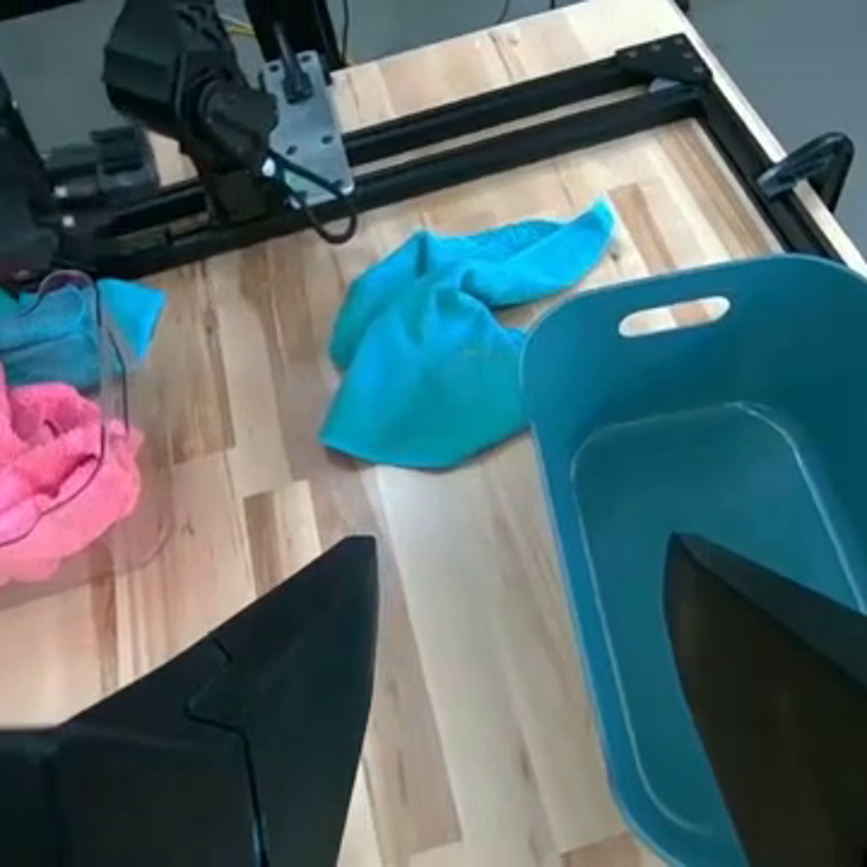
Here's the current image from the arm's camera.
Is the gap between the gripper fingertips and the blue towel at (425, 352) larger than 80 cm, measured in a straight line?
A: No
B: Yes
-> A
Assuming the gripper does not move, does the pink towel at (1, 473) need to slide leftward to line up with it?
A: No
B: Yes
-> A
